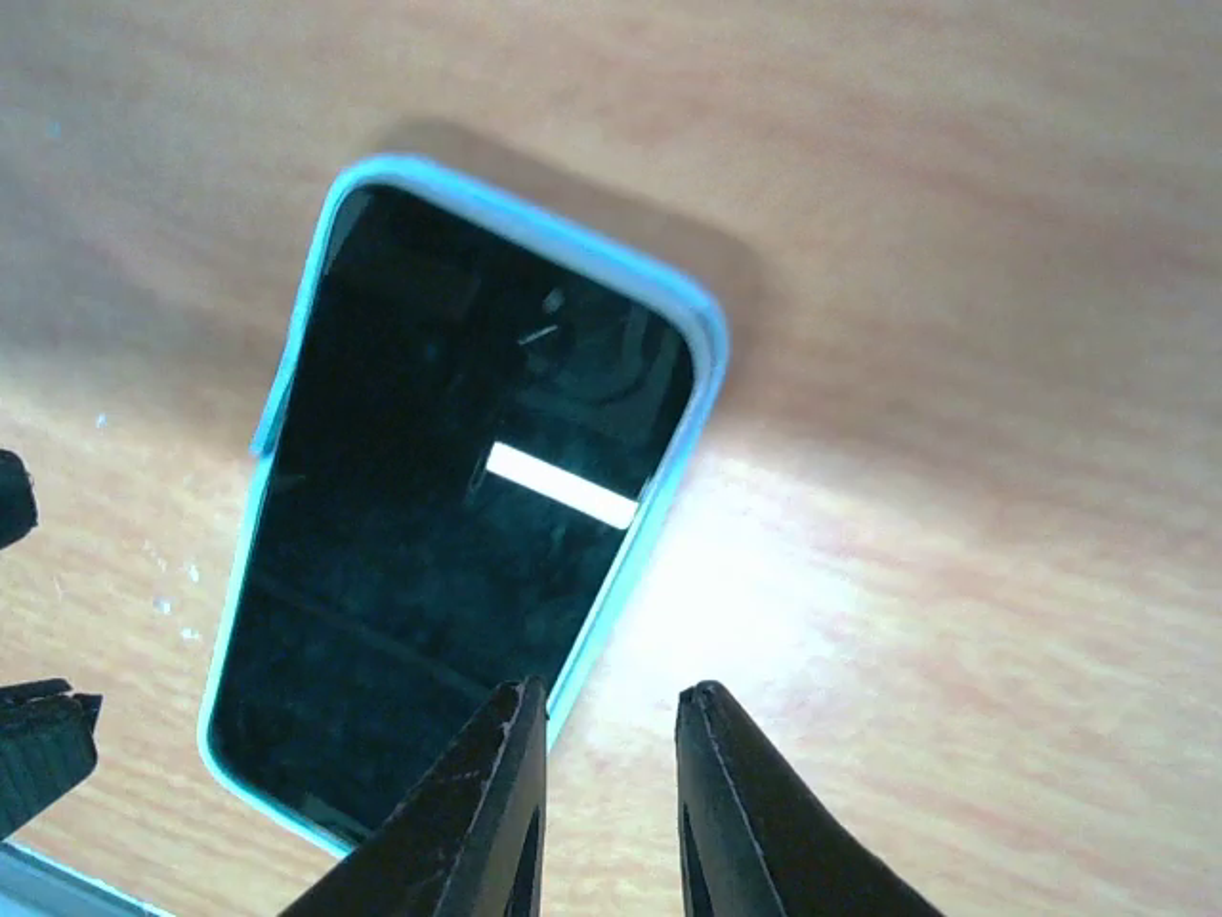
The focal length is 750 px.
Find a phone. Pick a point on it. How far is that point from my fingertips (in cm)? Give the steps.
Where the fingertips would meet: at (610, 719), depth ≈ 9.5 cm
Phone: at (499, 381), depth ≈ 13.6 cm
Forward = object depth - fingertip depth = 13.6 - 9.5 = 4.1 cm
Right of the fingertips ≈ -2.0 cm
Down from the fingertips ≈ -4.7 cm
Total distance = √(forward² + right² + down²) = √(4.1² + (-2.0)² + (-4.7)²) = 6.5 cm
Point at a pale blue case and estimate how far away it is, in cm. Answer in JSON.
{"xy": [545, 234], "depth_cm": 13.2}
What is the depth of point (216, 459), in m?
0.165
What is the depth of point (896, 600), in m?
0.143
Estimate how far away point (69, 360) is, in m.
0.166
